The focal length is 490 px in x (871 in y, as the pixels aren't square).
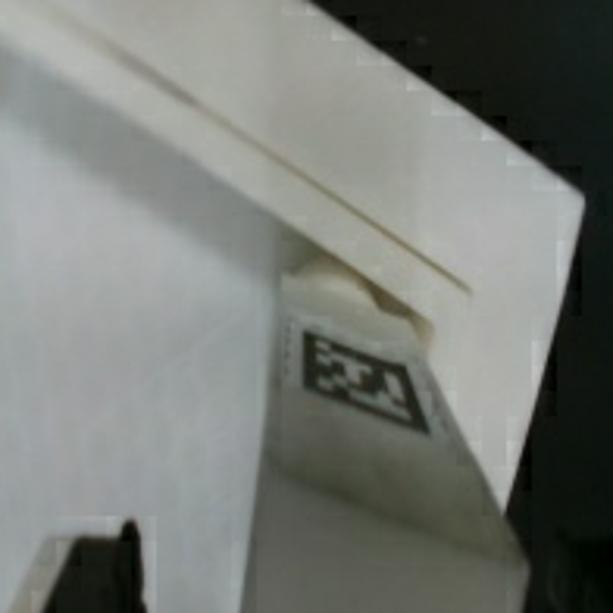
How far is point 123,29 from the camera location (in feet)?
0.366

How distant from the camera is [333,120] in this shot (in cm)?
11.2

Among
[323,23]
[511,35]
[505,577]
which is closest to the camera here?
[505,577]

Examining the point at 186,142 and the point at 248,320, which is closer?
the point at 186,142

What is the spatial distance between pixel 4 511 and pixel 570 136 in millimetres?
176

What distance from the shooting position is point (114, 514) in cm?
15.0

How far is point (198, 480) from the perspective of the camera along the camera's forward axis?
0.148m

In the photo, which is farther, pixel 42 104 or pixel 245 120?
pixel 42 104

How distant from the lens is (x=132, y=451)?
14.7 centimetres

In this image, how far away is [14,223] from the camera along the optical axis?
0.140m

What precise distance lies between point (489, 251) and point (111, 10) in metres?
0.091

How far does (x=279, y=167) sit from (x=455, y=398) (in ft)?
0.172

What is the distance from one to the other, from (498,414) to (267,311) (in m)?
0.063

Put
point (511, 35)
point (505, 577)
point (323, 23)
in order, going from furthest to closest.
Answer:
point (511, 35), point (323, 23), point (505, 577)

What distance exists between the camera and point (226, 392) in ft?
0.474

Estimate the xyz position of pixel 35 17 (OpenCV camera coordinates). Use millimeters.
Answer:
(-61, -37, 113)

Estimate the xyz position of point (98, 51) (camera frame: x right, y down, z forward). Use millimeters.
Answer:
(-47, -32, 113)

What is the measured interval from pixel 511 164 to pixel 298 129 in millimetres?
49

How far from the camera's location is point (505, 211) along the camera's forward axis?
11.4 cm

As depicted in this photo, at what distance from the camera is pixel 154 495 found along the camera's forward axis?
14.9 cm

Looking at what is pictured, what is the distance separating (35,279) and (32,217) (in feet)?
0.033

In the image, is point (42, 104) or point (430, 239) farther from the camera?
point (42, 104)

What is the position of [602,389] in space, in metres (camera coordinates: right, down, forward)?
(0.087, 0.014, 0.145)
